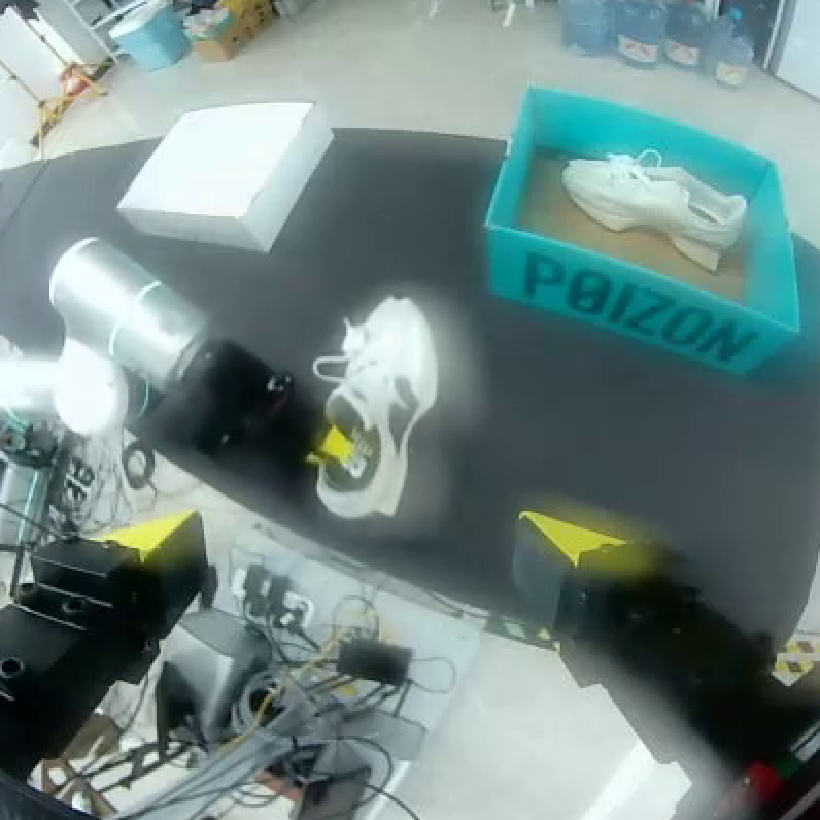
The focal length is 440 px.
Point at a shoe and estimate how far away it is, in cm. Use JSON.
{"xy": [386, 367], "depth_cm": 52.7}
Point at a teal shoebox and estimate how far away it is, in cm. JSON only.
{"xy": [555, 262], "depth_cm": 45.2}
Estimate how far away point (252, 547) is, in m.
1.230
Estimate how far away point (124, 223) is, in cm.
90.4
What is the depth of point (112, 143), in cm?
264.7
